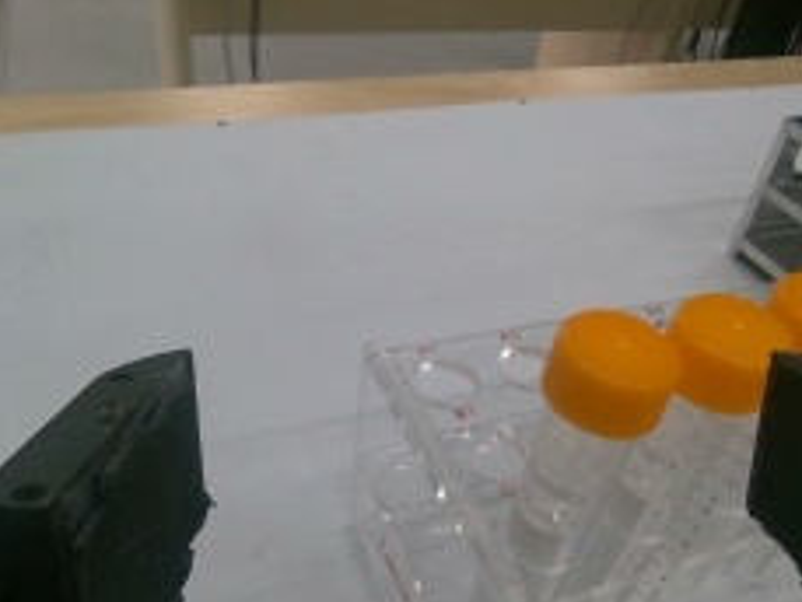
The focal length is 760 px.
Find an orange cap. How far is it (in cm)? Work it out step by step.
Position in the image: (614, 369)
Opposite edges: (555, 345), (667, 401)
Size in pixels = √((667 − 555)² + (401 − 345)²) = 125 px
Actual size ≈ 2.0 cm
Distance = focal length × actual size ÷ size in pixels = 760 × 2.0 ÷ 125 = 12.2 cm
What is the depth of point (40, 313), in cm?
30.1
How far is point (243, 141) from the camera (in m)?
0.426
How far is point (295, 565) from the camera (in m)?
0.227
